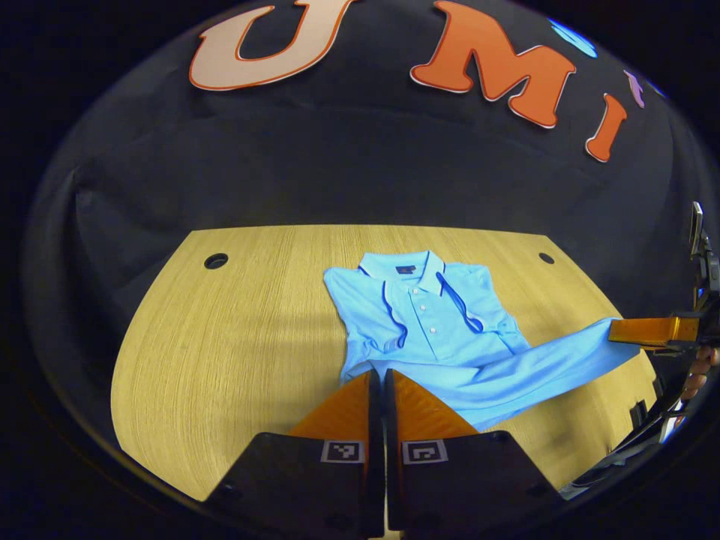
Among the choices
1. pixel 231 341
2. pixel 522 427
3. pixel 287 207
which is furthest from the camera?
pixel 287 207

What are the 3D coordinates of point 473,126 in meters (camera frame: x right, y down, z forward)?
(0.210, -0.320, 0.348)

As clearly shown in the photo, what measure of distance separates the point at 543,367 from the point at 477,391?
0.074 metres

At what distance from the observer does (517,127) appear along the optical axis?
33.5 cm

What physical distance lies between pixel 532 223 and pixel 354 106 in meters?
0.607

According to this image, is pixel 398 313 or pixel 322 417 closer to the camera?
pixel 322 417

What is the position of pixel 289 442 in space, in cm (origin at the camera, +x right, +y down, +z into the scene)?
(-2.7, 6.9, 6.2)

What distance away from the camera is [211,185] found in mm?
411

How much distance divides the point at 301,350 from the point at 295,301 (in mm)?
106

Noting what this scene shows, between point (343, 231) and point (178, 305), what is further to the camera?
point (343, 231)

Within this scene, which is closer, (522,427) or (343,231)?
(522,427)

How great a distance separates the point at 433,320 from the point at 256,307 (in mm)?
291

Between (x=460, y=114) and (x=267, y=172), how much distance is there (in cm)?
39.4

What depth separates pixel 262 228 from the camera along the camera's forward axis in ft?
1.869

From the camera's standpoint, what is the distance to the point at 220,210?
482 mm

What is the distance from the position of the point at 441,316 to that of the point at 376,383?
0.907ft

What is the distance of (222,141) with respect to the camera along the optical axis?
340 millimetres

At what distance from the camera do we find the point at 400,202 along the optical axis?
0.521m

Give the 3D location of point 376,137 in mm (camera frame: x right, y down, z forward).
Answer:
(25, -278, 380)

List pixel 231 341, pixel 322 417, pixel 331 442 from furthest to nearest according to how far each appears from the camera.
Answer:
pixel 231 341 > pixel 322 417 > pixel 331 442

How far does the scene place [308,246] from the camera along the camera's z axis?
51.8 cm

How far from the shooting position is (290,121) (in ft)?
1.107

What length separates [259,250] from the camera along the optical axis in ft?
1.636
